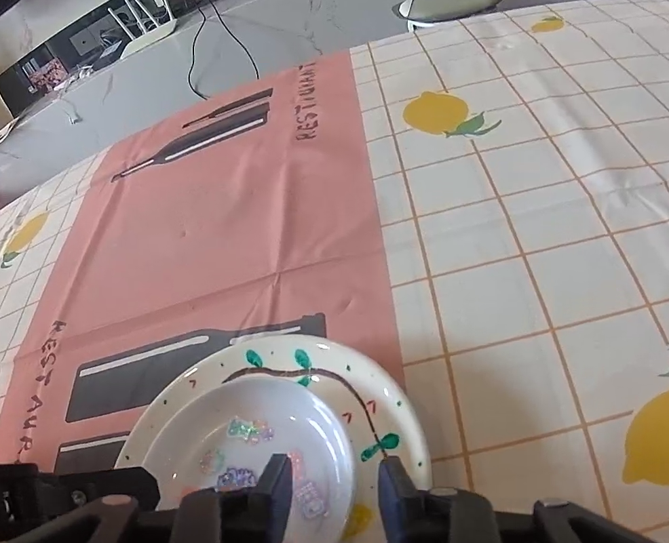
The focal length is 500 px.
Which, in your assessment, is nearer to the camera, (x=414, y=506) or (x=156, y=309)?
(x=414, y=506)

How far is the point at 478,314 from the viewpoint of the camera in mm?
230

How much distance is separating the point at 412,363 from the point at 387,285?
51 mm

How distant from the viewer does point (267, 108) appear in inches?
17.93

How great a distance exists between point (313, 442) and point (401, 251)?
5.08 inches

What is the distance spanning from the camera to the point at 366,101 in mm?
405

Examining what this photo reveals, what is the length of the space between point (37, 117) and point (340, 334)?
5.603 ft

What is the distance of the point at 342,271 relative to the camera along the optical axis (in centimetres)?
27.8

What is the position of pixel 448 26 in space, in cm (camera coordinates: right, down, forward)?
(11.5, -25.8, 47.6)

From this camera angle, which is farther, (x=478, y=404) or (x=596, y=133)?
(x=596, y=133)

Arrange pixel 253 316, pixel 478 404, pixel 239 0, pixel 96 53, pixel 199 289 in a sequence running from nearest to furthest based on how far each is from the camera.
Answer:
pixel 478 404 → pixel 253 316 → pixel 199 289 → pixel 239 0 → pixel 96 53

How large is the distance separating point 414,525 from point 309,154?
0.32m

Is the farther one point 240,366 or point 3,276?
point 3,276

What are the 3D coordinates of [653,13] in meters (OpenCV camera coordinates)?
(0.315, -0.276, 0.393)

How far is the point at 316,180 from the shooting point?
1.140 ft

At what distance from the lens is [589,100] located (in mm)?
319

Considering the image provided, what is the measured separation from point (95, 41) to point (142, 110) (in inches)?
15.32

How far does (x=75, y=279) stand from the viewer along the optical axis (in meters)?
0.38

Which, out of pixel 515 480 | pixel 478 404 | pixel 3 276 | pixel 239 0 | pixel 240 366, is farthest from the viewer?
pixel 239 0

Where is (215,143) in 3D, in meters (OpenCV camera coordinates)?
(-0.107, -0.119, 0.447)

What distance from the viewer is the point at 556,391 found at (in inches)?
7.52

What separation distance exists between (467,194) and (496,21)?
285 mm

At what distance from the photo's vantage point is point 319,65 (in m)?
0.49
